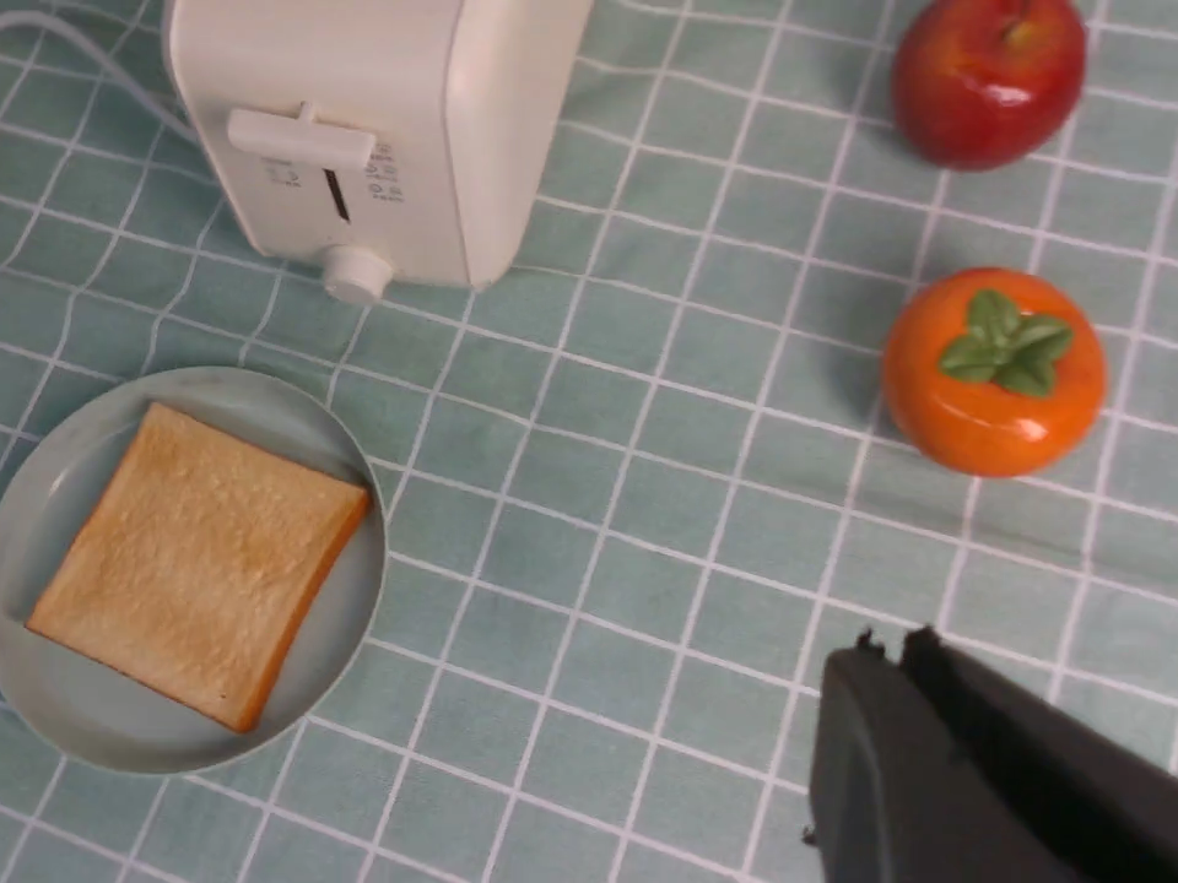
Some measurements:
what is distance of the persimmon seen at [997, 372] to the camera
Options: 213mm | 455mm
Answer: 455mm
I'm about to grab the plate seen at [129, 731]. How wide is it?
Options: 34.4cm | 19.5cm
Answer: 19.5cm
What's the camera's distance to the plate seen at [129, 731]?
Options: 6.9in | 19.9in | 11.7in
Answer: 19.9in
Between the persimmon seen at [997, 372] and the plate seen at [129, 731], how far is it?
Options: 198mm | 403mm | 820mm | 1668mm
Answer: 403mm
